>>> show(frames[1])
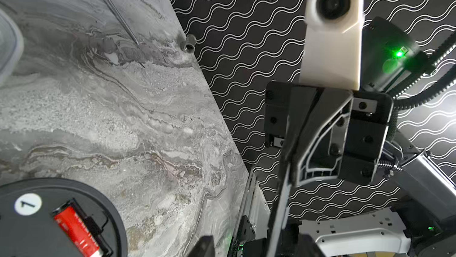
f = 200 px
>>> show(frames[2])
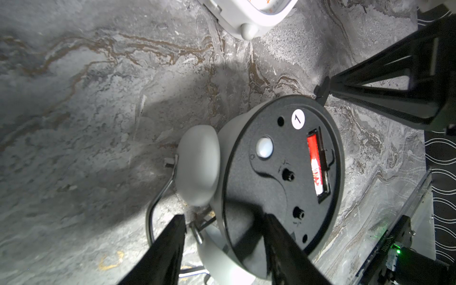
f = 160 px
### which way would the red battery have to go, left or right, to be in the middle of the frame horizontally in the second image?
left

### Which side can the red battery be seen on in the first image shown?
left

